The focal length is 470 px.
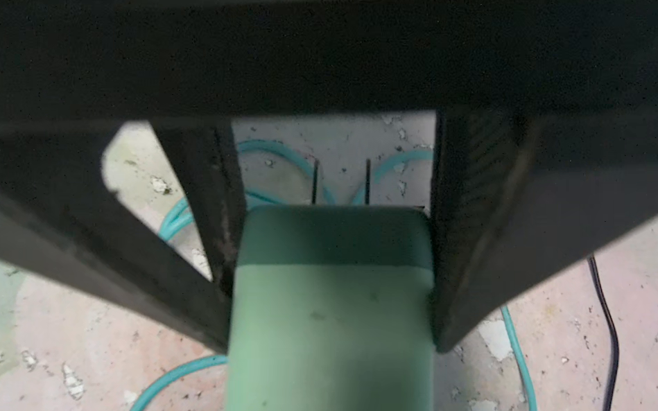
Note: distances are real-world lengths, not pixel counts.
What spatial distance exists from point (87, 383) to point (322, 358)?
116mm

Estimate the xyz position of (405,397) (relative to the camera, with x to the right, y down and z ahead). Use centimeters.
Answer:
(1.4, 3.3, 8.3)

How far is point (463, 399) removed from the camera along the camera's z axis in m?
0.210

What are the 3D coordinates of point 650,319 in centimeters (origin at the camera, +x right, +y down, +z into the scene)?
(19.9, 6.6, 27.1)

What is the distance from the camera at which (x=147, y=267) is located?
0.066 meters

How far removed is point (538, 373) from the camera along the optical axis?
0.230 m

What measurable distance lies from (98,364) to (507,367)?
0.180 meters

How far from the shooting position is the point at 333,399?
83 millimetres

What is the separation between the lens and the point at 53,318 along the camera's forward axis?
0.164 metres

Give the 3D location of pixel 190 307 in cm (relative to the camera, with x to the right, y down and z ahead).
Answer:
(-2.2, 1.6, 7.7)

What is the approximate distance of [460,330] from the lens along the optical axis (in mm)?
78

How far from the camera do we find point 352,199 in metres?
0.216

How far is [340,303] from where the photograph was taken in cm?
8.7

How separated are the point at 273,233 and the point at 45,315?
0.373 ft

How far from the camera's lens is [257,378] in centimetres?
8.5

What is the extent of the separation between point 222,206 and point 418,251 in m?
0.039
